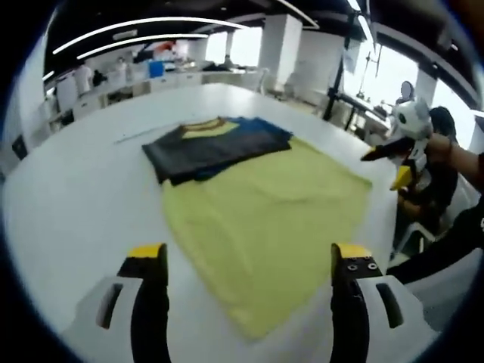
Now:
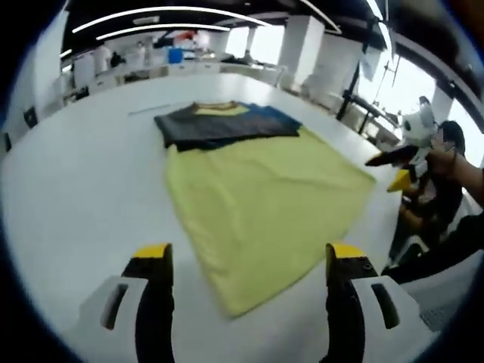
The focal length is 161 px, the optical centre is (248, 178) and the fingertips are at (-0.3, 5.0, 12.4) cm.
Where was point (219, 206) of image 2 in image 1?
[223, 240]
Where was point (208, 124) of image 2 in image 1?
[198, 148]
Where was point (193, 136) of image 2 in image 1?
[185, 166]
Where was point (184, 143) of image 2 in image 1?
[177, 176]
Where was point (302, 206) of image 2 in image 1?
[304, 227]
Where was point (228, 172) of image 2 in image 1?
[226, 201]
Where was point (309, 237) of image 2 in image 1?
[314, 258]
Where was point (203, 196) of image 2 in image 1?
[204, 231]
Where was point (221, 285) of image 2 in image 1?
[236, 313]
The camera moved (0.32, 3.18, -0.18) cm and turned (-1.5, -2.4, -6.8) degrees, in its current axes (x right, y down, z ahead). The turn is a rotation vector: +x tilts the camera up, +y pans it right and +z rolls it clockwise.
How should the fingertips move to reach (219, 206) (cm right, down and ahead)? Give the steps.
In image 1: (223, 240)
Lens distortion: too large to triangulate
Depth by eye ≈ 17.3 cm
Right of the camera = (x - centre x) · depth / focal length = (219 - 248) · 17.3 / 161 = -3.1 cm
Down from the camera = (y - centre y) · depth / focal length = (206 - 178) · 17.3 / 161 = 3.0 cm
Offset = (right, down, depth) - fingertips = (-3.1, 3.0, 17.3) - (-0.3, 5.0, 12.4) = (-2.8, -2.0, 4.9) cm
Between the fingers? no
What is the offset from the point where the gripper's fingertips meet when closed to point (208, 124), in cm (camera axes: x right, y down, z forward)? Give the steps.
In image 1: (198, 148)
Lens distortion: too large to triangulate
Depth by eye ≈ 30.4 cm
Right of the camera ≈ -8.0 cm
Down from the camera ≈ -10.9 cm
Offset = (right, down, depth) - fingertips = (-8.0, -10.9, 30.4) - (-0.3, 5.0, 12.4) = (-7.7, -15.9, 18.0) cm
Between the fingers? no
